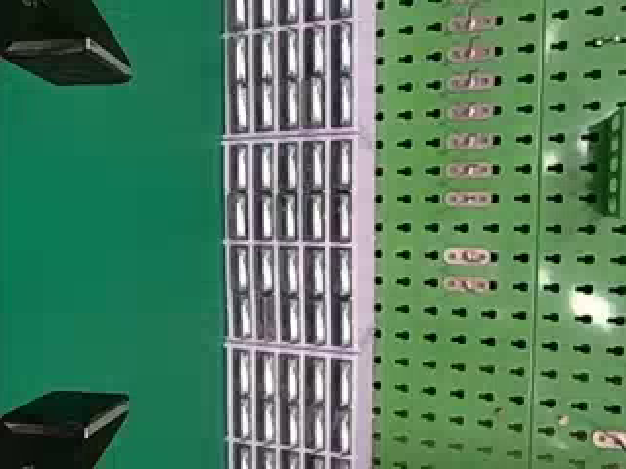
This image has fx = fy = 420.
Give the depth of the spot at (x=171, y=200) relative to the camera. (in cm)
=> 57.3 centimeters, roughly.
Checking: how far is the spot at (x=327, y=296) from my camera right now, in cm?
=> The spot at (x=327, y=296) sits about 63.6 centimeters away.
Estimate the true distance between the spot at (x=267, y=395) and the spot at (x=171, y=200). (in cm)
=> Just about 34.7 centimeters.
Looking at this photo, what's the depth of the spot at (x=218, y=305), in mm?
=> Maybe 686 millimeters.
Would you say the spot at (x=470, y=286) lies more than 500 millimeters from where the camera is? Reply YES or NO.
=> YES
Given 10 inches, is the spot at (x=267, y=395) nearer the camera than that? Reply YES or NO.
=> NO
